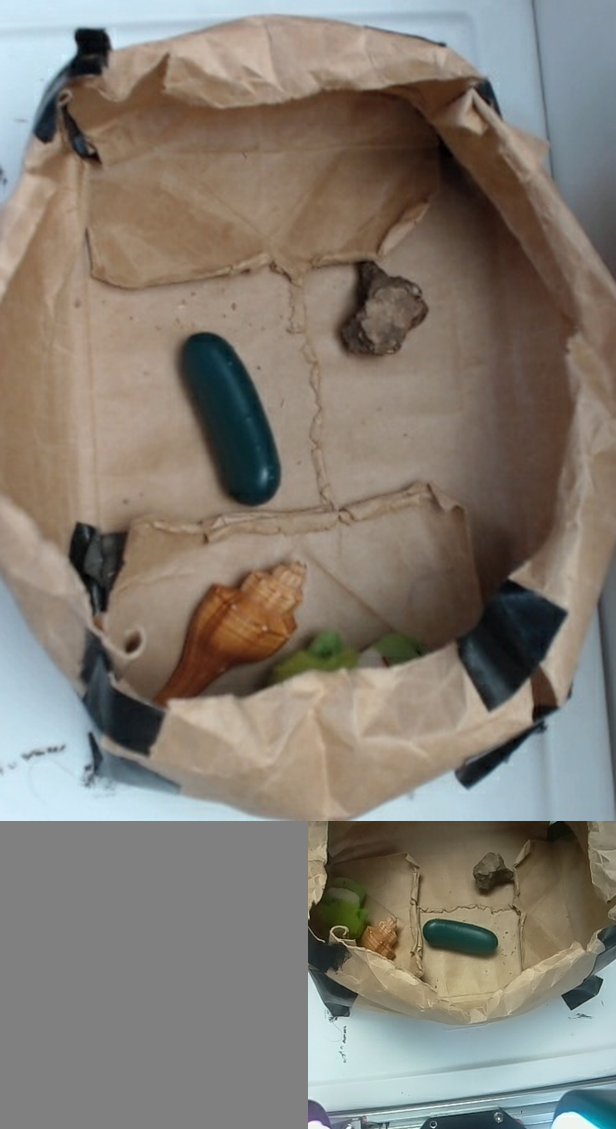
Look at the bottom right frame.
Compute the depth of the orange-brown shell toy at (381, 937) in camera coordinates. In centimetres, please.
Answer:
27.8 centimetres
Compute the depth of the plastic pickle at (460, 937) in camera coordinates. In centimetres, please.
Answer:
28.5 centimetres
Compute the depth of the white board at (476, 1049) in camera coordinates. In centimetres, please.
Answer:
29.4 centimetres
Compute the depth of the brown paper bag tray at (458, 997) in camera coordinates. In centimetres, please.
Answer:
29.8 centimetres
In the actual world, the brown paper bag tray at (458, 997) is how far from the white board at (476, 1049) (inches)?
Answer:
2.2 inches
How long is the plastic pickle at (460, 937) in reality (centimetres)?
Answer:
7.4 centimetres
